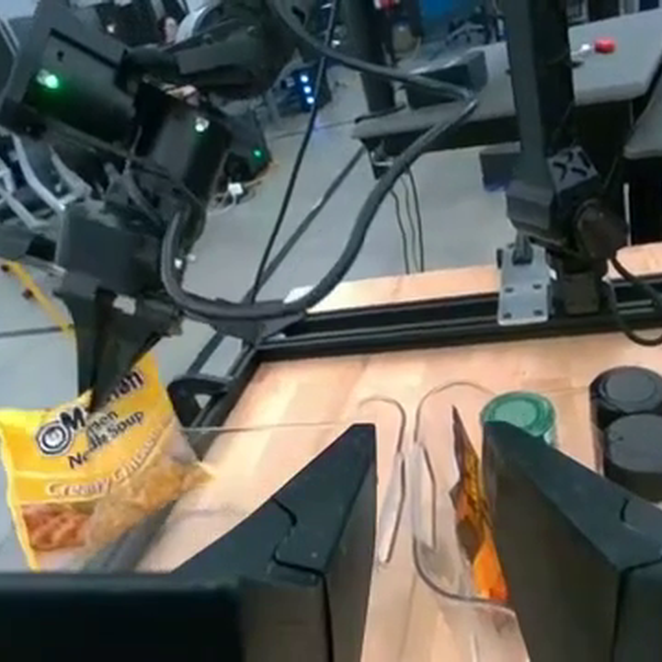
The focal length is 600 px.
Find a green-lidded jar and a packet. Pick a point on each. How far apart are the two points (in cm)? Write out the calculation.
Green-lidded jar: pixel (521, 407), depth ≈ 35.8 cm
Packet: pixel (100, 467), depth ≈ 39.2 cm
Offset in the image plane ≈ 27.3 cm
Depth offset = 39.2 - 35.8 = 3.4 cm
Straight-line distance = √(offset in the image plane² + depth offset²) = √(27.3² + 3.4²) = 27.5 cm
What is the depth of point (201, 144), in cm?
36.7
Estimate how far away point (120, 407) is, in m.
0.402
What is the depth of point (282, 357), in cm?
69.3
